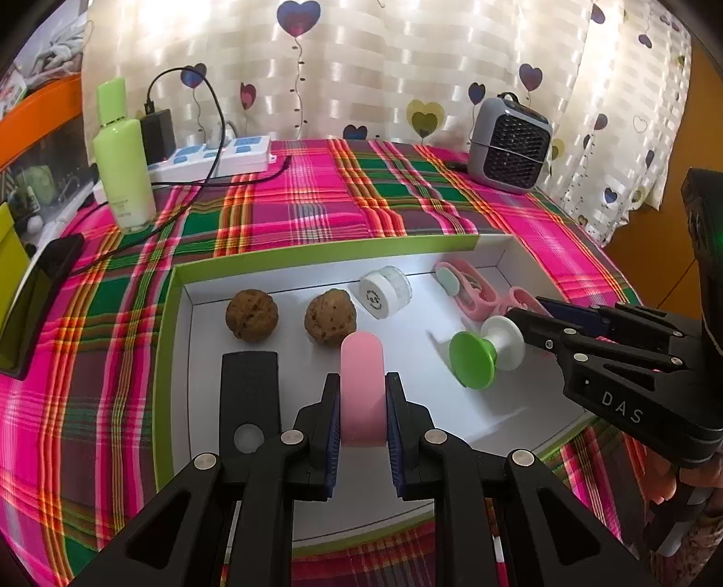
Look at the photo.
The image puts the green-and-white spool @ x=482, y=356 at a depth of 13.0 cm.
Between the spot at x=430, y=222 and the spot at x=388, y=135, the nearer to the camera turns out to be the spot at x=430, y=222.
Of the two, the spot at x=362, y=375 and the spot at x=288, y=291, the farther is the spot at x=288, y=291.
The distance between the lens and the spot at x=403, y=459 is 6.9 cm.
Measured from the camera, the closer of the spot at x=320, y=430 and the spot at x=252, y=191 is the spot at x=320, y=430.
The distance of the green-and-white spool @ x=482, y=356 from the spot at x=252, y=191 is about 25.1 cm.
